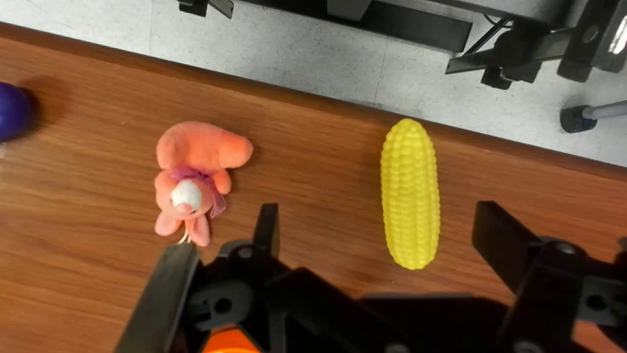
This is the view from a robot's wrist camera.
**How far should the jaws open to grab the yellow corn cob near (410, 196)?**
Roughly 0.032 m.

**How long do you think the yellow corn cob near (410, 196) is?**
0.089 m, roughly.

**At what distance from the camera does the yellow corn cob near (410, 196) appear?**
Looks like 0.200 m.

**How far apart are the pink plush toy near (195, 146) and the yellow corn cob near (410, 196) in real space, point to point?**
roughly 0.127 m

